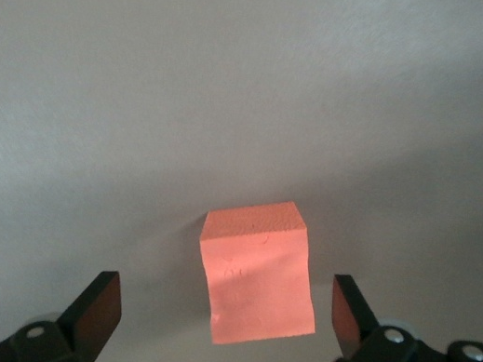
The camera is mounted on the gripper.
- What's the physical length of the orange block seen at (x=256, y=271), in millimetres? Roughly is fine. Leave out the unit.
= 79
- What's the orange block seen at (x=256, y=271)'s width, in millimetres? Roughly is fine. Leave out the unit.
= 55
